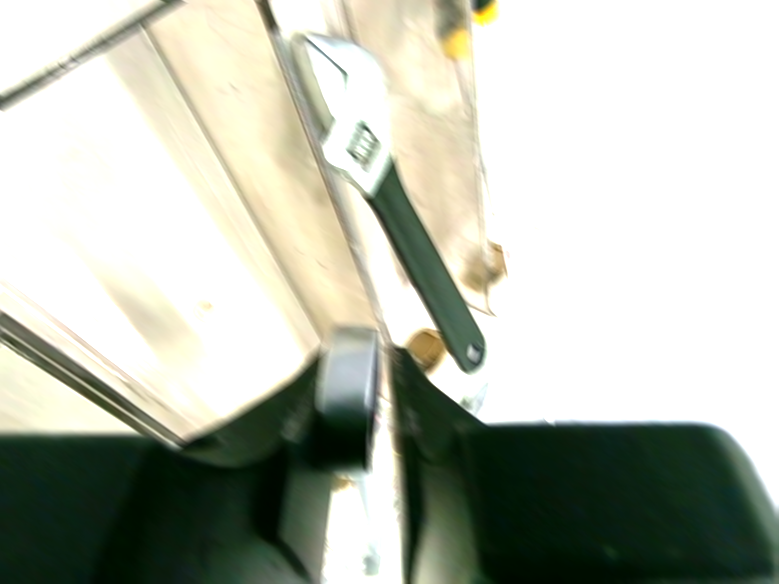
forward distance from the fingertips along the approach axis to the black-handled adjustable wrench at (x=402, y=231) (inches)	3.2
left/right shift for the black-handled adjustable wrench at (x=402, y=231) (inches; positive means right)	0.5
